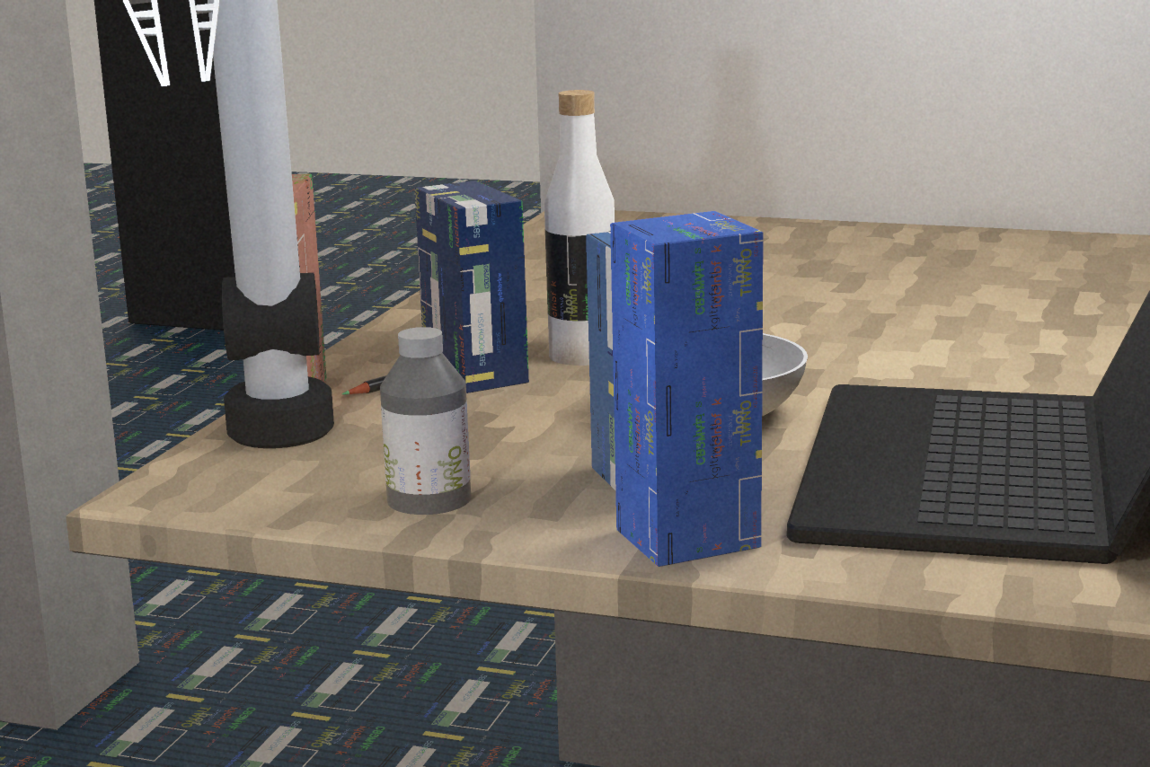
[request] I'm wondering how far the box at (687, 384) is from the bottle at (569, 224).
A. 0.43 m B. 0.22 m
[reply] A.
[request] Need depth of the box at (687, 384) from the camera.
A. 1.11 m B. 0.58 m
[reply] A.
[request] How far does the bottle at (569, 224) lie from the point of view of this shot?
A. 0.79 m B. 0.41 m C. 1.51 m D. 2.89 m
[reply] C.
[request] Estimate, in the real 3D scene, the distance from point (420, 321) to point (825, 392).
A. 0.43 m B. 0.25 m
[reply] A.
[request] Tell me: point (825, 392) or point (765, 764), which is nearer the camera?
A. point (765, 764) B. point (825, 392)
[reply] B.
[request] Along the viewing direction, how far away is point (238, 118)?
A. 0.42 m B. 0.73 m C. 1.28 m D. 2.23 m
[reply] C.
